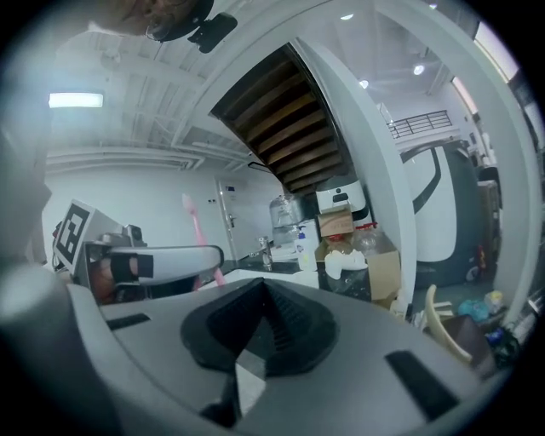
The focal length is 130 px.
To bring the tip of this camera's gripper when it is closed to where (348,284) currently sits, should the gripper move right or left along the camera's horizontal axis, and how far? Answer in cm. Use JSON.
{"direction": "right", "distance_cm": 25.7}

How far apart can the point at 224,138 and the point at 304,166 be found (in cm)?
163.0

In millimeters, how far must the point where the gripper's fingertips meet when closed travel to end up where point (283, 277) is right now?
505

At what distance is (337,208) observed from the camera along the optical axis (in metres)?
1.139

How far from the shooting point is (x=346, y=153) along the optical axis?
1.858 meters

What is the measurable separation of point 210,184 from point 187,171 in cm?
55.6

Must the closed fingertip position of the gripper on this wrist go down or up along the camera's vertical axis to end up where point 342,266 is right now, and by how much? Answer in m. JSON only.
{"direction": "down", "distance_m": 0.118}

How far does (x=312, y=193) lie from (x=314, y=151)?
2.805 ft

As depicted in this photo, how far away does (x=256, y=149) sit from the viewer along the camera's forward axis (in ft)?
6.362

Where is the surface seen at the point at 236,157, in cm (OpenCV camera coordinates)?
(-74.8, -129.5, 264.4)

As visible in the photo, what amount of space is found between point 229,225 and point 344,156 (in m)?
2.611

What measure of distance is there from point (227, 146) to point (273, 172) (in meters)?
1.185

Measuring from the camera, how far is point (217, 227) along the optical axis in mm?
2568

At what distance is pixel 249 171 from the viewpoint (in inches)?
143.08

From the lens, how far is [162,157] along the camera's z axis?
1665mm

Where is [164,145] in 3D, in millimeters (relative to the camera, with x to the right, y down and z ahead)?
(-1856, -1260, 1713)

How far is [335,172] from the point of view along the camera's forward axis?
211.9 cm

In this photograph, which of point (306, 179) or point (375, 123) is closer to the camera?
point (375, 123)

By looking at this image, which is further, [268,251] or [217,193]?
[217,193]

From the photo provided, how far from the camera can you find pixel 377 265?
564 mm

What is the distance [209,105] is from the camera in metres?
1.174

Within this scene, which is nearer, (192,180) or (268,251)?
(268,251)

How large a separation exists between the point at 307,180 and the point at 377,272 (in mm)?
2129

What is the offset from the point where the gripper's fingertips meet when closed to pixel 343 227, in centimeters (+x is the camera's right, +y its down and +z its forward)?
(65.3, 4.5, 93.6)

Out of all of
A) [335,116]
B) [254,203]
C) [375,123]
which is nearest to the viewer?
[375,123]

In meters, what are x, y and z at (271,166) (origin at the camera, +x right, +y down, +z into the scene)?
(0.017, -0.902, 2.220)

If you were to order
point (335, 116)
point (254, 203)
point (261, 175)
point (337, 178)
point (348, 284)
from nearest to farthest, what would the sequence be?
point (348, 284) → point (337, 178) → point (335, 116) → point (254, 203) → point (261, 175)
